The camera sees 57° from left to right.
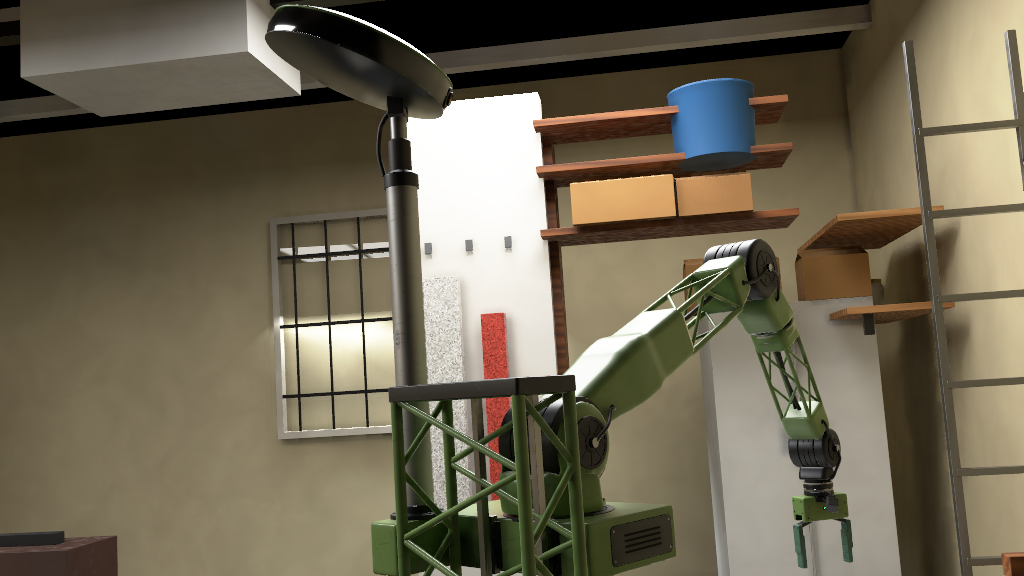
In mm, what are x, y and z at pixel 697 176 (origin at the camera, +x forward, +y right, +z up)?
(3978, 776, 467)

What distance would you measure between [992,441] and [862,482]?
2.113 ft

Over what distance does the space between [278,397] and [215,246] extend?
1.113 meters

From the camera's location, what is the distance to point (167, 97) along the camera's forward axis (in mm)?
4345

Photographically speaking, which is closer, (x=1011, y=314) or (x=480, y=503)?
(x=480, y=503)

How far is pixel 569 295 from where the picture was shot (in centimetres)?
598.1

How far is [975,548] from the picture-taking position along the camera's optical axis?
413.9 cm

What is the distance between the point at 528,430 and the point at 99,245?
578.7 cm

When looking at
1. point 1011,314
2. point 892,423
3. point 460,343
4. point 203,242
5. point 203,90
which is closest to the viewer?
point 1011,314

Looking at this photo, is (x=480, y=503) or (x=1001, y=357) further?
(x=1001, y=357)

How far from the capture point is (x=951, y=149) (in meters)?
4.049

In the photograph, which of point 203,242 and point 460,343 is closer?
point 460,343

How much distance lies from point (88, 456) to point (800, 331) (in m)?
4.661

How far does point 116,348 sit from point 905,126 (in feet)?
16.507

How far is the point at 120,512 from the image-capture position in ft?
20.502

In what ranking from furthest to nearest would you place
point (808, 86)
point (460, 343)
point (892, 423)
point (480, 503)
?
point (808, 86) → point (892, 423) → point (460, 343) → point (480, 503)

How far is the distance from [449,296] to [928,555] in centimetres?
286.8

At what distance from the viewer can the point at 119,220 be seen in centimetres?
645.4

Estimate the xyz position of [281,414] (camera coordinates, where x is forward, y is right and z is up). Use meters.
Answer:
(6.101, -1.479, -0.812)

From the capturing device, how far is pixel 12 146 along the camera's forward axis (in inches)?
260.63

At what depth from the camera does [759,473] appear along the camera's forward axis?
14.344 ft

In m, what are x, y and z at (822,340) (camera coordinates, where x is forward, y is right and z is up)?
(4.391, 1.434, -0.243)

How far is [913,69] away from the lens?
107.46 inches
